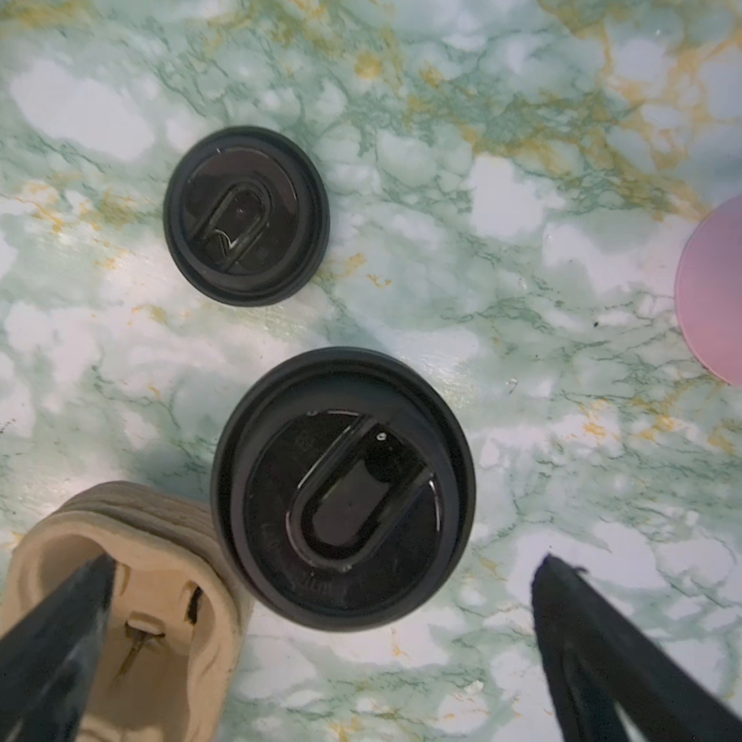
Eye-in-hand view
Say the move that gets the fingers lined up with the pink cup @ (x=729, y=283). (Unit: centimeters)
=> right 20.5; up 0.7
can u tell if the cardboard cup carrier @ (x=153, y=528) is left or right of gripper
=> left
Teleop check — nudging the hand 4 centimetres forward, would it still be short of the cardboard cup carrier @ (x=153, y=528)? Answer yes or no.
=> yes
Would the round black plastic lid @ (x=343, y=485) remain out ahead of the end effector after it moves 6.5 centimetres forward? Answer yes or no.
=> no
